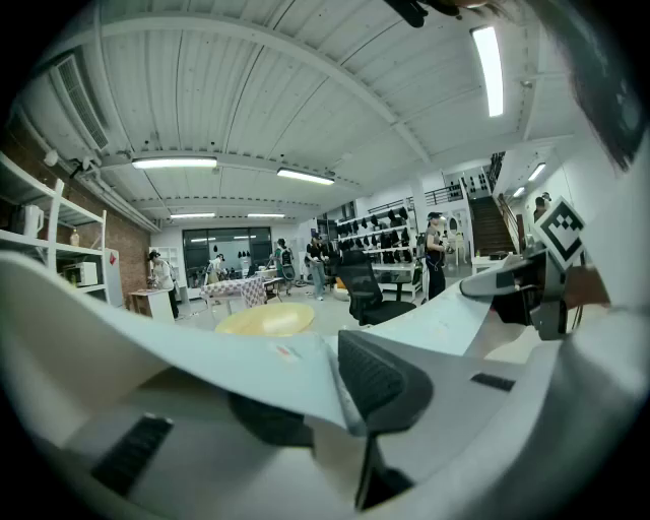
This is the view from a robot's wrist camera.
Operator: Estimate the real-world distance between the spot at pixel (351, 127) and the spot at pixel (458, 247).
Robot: Approximately 4.48 m.
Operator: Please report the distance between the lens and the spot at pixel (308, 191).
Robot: Approximately 4.08 m.
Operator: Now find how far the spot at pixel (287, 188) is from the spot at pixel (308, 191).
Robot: Approximately 0.60 m.
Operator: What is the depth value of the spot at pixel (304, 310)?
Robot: Approximately 0.96 m.
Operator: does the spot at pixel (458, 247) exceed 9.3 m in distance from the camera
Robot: No.
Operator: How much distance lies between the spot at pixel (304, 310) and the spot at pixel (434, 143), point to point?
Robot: Approximately 3.43 m.
